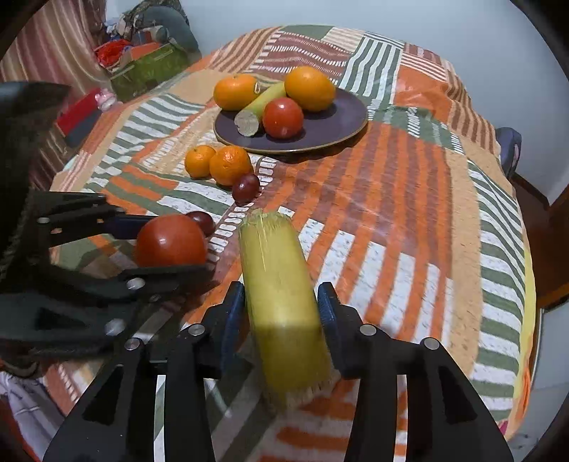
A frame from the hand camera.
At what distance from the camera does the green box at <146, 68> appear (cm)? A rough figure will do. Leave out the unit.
89
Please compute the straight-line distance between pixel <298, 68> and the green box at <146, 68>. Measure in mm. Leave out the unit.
1383
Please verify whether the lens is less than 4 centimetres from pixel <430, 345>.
no
